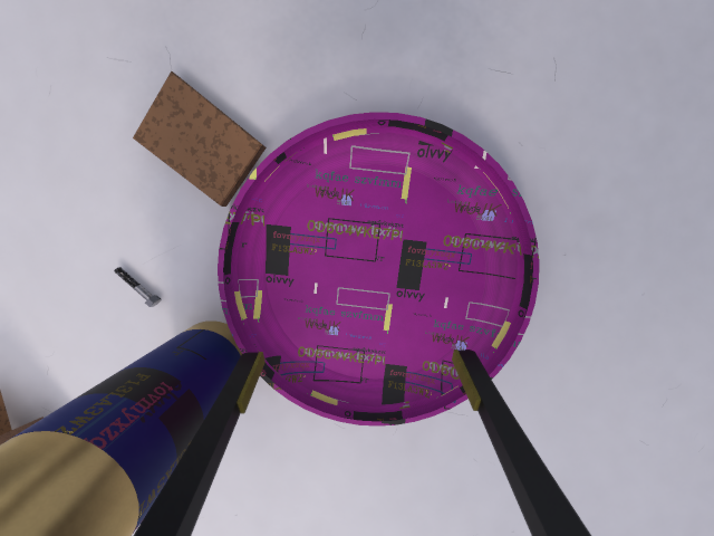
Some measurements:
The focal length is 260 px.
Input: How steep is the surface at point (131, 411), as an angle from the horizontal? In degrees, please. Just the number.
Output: 90
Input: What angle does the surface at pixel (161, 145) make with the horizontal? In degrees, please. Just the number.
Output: 0
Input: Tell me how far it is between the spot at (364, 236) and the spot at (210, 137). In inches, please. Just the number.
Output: 4.4
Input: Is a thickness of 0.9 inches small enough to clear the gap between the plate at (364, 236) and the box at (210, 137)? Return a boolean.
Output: False
